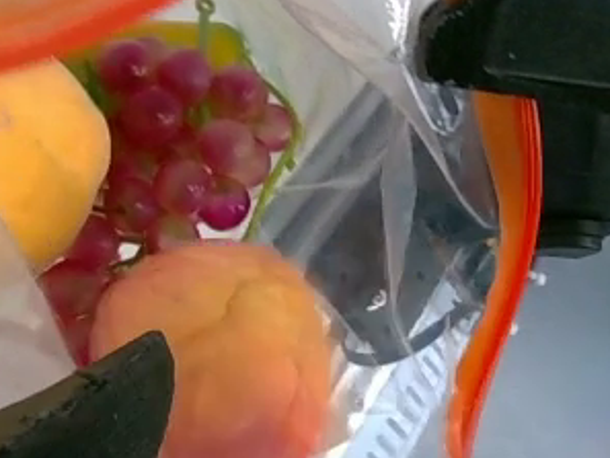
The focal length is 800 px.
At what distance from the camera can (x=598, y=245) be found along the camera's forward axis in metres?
0.348

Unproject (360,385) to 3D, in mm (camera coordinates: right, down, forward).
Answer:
(29, 81, 421)

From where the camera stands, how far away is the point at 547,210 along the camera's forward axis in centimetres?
34.5

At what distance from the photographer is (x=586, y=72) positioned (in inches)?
5.80

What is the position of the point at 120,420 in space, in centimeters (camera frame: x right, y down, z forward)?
(-2.8, 2.9, 12.5)

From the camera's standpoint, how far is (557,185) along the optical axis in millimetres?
339

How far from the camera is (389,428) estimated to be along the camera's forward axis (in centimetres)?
43.2

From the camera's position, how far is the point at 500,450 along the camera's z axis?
19.18 inches

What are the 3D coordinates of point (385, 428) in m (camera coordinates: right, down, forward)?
(0.043, 0.107, 0.430)

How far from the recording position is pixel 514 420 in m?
0.499

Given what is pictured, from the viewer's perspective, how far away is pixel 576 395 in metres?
0.542

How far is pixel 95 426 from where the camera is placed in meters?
0.117

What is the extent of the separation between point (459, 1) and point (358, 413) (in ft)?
0.998
